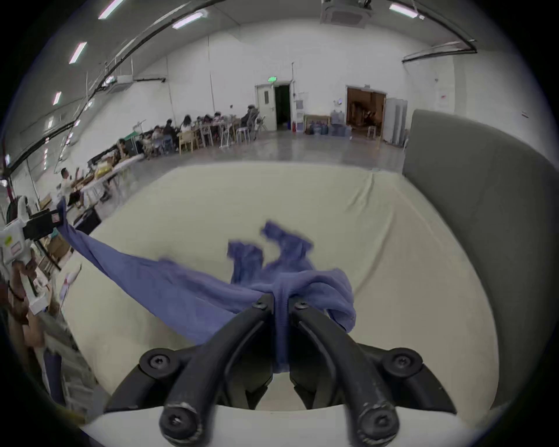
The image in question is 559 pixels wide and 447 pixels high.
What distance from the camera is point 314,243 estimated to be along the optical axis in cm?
50.3

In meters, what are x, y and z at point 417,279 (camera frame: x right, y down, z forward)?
(0.397, 0.162, 0.352)

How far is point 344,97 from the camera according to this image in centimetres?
479.9

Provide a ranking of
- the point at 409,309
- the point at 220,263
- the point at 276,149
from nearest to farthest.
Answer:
the point at 409,309 < the point at 220,263 < the point at 276,149

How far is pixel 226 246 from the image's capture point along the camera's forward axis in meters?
0.512

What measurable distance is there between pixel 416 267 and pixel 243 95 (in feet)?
24.754

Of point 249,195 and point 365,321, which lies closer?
point 365,321

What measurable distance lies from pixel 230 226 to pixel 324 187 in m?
0.496

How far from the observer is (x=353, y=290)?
36.4cm

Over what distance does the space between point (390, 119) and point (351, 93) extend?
6.253 ft

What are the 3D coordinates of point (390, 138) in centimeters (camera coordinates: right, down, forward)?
(411.0, -314.1, 469.2)

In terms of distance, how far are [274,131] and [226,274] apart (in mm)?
7067

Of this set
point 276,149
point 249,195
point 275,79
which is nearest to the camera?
point 249,195

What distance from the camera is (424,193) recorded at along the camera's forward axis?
707mm

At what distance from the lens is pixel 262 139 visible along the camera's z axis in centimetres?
496.4

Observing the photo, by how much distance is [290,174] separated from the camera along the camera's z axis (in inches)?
37.84

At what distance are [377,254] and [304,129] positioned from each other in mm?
6270

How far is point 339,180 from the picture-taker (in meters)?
0.877

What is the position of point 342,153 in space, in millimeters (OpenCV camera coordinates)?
(1471, -1640, 3475)

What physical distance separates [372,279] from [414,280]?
0.461 ft

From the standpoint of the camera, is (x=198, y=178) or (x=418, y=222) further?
(x=198, y=178)

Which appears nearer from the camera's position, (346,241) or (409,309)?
(409,309)

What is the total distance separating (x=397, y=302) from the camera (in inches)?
12.45
